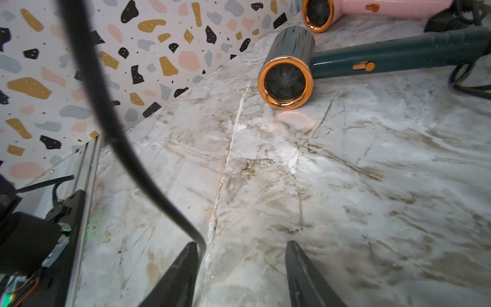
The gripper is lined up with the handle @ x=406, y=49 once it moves 7 inches to the right and 4 inches up.
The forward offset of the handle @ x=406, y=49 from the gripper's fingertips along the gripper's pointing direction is 6 inches.
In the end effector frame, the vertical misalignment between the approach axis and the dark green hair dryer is 3 inches up.
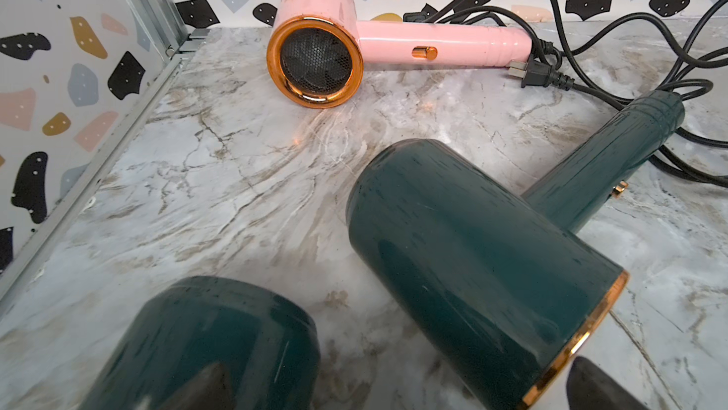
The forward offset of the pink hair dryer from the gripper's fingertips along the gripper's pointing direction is 9 inches.
